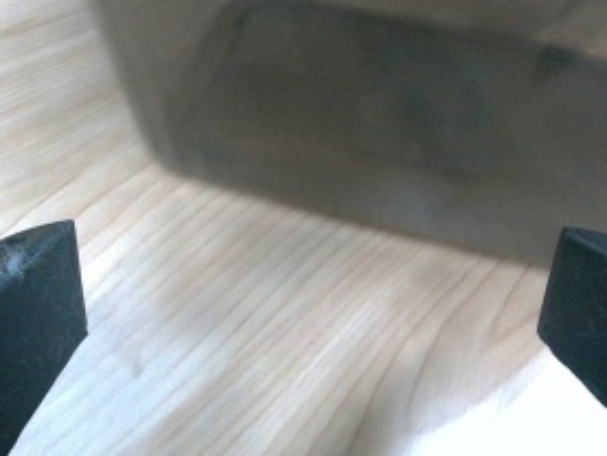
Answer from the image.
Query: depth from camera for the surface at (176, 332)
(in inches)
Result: 5.4 inches.
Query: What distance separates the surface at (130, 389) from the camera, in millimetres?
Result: 126 millimetres.
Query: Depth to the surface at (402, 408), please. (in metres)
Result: 0.132 metres.
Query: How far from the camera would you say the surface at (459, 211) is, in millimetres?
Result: 171 millimetres.
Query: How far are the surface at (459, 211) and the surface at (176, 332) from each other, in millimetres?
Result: 104 millimetres.
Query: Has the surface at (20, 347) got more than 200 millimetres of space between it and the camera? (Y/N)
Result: N.
